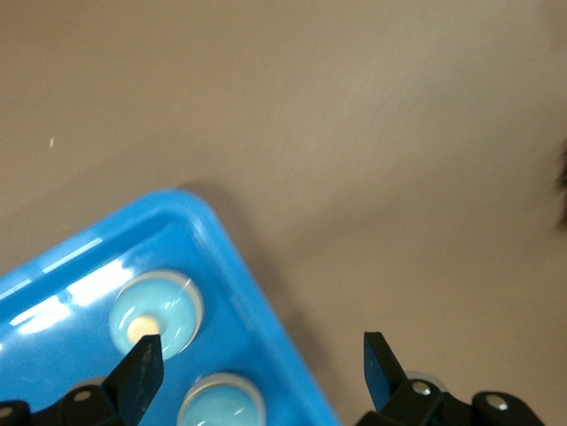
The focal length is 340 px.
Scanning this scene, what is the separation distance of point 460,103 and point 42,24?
32.7 cm

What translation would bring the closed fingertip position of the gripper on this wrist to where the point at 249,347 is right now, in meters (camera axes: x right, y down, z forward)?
(-0.018, 0.045, 0.106)

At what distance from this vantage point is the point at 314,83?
268 millimetres

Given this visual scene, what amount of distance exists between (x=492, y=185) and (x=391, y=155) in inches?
3.54

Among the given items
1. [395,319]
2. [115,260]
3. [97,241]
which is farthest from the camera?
[395,319]

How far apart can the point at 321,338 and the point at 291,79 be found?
0.679 feet

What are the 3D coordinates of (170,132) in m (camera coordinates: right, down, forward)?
(-0.088, -0.062, 0.261)

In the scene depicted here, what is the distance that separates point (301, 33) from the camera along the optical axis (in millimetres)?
266

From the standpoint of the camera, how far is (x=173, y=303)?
23.0 cm

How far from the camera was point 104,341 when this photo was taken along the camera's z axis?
0.26 meters

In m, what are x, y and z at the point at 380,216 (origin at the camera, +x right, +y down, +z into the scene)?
(0.076, 0.002, 0.276)

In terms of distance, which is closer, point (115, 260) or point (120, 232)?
point (120, 232)

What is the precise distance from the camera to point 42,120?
9.98 inches

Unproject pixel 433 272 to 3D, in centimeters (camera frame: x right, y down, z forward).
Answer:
(12.2, 4.7, 28.1)

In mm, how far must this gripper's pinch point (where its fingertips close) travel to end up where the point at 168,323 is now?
92

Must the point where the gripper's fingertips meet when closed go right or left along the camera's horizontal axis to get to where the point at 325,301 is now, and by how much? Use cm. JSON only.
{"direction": "right", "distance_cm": 4.3}

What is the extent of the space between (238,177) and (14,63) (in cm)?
18.4

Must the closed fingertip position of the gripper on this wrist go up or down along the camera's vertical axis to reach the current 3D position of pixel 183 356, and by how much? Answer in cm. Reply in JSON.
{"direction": "down", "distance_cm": 5.1}

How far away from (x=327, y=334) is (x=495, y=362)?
148mm

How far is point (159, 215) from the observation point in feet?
0.77

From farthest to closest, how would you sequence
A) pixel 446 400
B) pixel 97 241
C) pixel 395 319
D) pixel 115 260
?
pixel 395 319, pixel 115 260, pixel 97 241, pixel 446 400

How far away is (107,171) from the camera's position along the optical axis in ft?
0.85

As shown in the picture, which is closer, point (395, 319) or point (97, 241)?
point (97, 241)

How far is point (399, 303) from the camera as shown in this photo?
11.01 inches

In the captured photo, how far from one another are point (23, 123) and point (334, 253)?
0.26 meters

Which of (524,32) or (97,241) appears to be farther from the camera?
(524,32)

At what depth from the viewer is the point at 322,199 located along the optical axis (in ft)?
0.89
